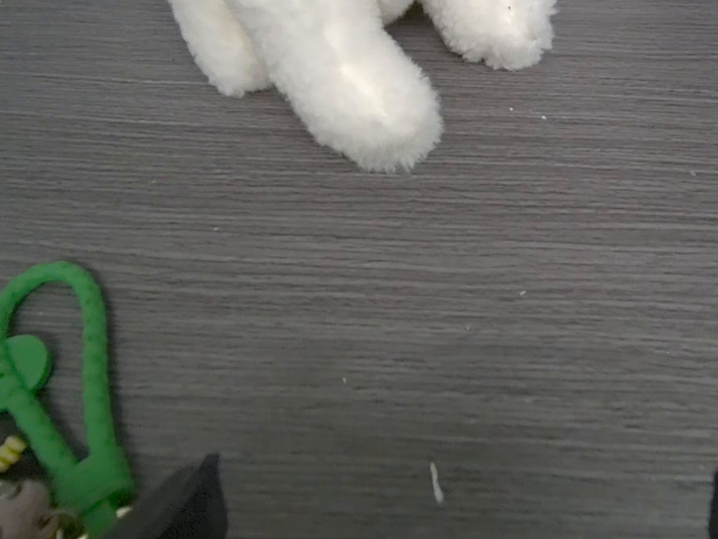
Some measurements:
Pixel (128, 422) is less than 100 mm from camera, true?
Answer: no
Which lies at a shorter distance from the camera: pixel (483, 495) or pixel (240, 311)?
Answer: pixel (483, 495)
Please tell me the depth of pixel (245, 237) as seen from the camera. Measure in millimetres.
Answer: 206 mm
